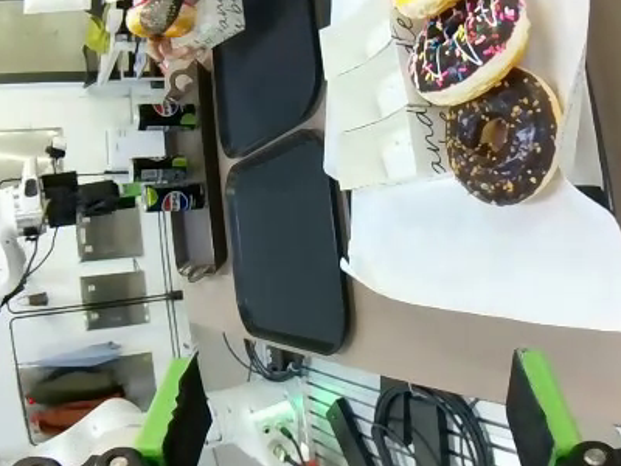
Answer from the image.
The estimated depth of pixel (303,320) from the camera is 0.71 meters.
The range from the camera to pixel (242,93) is 0.83 meters.
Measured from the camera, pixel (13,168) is 3.59 meters away.
